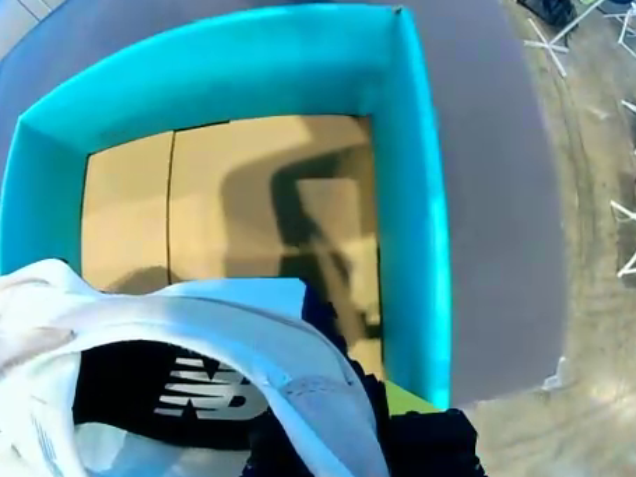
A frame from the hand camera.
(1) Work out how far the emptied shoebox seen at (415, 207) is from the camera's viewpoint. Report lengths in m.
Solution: 0.156
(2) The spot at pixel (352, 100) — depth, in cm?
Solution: 25.6
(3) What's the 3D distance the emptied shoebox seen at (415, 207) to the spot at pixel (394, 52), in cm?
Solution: 11.4
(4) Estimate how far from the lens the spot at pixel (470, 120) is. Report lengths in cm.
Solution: 28.3
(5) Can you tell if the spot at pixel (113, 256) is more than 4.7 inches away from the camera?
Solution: Yes
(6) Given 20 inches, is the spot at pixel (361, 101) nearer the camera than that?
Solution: Yes
